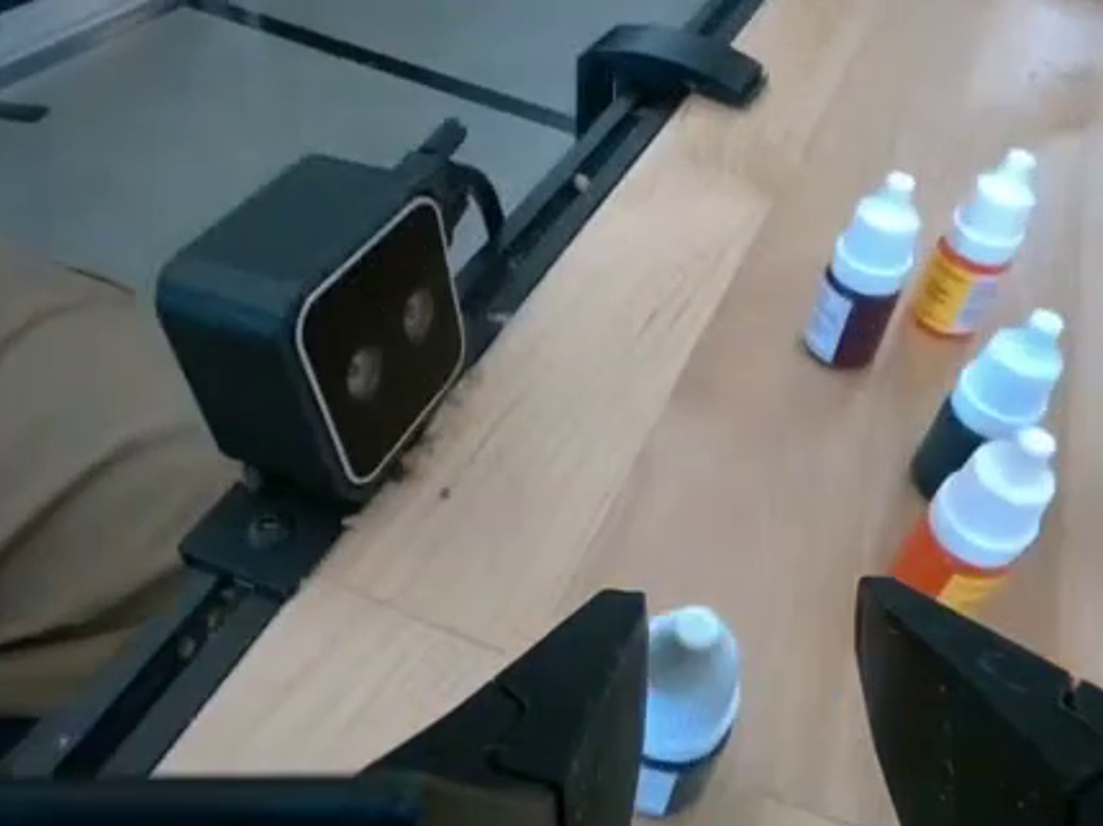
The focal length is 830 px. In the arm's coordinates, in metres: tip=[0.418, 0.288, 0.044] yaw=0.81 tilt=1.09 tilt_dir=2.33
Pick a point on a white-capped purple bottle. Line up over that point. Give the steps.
White-capped purple bottle: at (688, 699)
Going straight down, the gripper lands at: (711, 746)
Error right in the image ≈ -0.007 m
Error up in the image ≈ -0.008 m (measured parallel to the ground, though from here the point appears above the landing spot)
Image right, in the arm's axes = (cos(yaw), sin(yaw)) = (cos(0.81), sin(0.81)) = (0.689, 0.724)
Image up, in the arm's axes = (-sin(yaw), cos(yaw)) = (-0.724, 0.689)
Move = error right · image right + error up · image up = -0.007 · (0.689, 0.724) + (-0.008) · (-0.724, 0.689) = (0.001, -0.011) m
Target = tip + move = (0.418, 0.288) + (0.001, -0.011) = (0.419, 0.277) m
Length of the move = √(0.001² + (-0.011)²) = 0.011 m
Lined up before the move (within 0.02 m)? 0.011 < 0.02, so yes
